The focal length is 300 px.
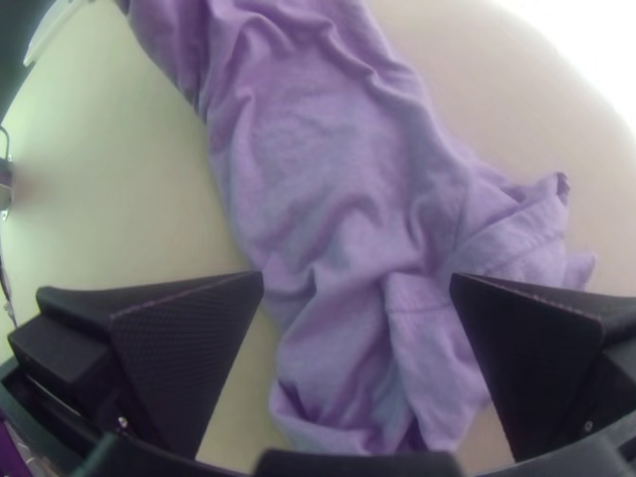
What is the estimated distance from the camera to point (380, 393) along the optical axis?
0.428ft

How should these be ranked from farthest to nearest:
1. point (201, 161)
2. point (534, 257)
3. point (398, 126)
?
1. point (201, 161)
2. point (398, 126)
3. point (534, 257)

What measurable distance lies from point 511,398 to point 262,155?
0.558 ft

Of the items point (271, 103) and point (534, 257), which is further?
point (271, 103)

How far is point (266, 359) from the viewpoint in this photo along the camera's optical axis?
19.7 cm

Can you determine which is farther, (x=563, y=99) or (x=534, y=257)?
(x=563, y=99)

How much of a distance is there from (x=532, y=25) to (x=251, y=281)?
1.038 ft

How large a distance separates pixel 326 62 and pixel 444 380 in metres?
0.199

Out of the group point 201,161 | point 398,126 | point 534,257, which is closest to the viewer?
point 534,257

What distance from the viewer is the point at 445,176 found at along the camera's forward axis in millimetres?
148

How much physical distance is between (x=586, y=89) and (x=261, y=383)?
36.2cm

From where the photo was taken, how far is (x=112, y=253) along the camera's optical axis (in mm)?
231

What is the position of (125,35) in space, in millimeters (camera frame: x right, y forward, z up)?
(-264, 268, 246)

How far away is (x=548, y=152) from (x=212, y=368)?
0.797ft

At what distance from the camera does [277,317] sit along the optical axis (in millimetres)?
170

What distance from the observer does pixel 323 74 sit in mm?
178

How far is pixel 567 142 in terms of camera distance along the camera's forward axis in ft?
0.550

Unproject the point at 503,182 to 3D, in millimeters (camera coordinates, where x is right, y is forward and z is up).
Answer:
(124, 174, 35)

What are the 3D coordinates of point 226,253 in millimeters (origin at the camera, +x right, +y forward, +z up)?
(-65, 208, -11)

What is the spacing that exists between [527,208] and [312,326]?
0.423ft

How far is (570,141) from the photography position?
0.167 metres

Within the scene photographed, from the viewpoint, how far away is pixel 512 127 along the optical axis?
0.178m

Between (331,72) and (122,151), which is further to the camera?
(122,151)
